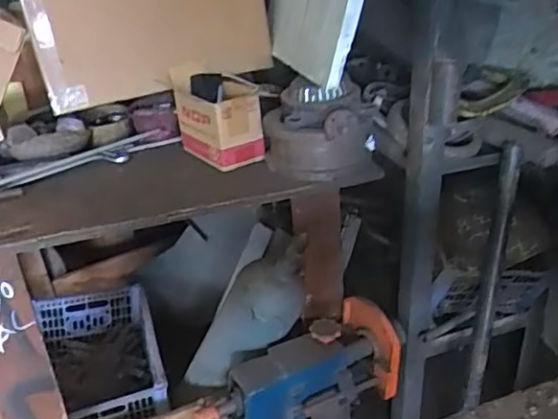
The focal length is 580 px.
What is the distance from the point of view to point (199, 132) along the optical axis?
1242 millimetres

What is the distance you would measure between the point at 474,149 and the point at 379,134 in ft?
0.675

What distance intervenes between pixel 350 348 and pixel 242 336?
234 millimetres

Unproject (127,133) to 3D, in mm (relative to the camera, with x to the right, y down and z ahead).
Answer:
(-372, -186, 1429)

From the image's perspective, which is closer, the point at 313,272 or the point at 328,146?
the point at 328,146

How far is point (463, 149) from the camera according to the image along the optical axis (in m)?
1.145

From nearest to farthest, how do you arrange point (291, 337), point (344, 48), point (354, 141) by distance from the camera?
point (344, 48), point (354, 141), point (291, 337)

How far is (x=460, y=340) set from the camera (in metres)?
1.319

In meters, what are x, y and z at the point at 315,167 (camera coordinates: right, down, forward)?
(0.072, -0.082, 1.132)

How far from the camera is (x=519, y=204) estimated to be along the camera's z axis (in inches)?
52.05

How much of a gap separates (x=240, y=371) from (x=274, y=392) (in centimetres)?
8.6

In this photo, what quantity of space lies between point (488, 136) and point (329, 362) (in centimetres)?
56.2

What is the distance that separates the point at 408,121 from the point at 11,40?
838 mm

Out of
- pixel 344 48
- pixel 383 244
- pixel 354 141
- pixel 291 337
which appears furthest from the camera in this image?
pixel 383 244

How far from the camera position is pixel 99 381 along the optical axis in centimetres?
151.1

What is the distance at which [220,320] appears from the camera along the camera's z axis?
126.7 cm

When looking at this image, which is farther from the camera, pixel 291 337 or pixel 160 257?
pixel 160 257

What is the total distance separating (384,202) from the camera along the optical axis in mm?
1522

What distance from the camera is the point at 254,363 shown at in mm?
1220

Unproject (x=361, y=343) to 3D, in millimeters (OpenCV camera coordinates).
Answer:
(179, 290, 1262)

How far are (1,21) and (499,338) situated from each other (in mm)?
1337

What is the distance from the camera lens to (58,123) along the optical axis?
139.6 cm

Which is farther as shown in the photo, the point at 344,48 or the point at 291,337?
the point at 291,337
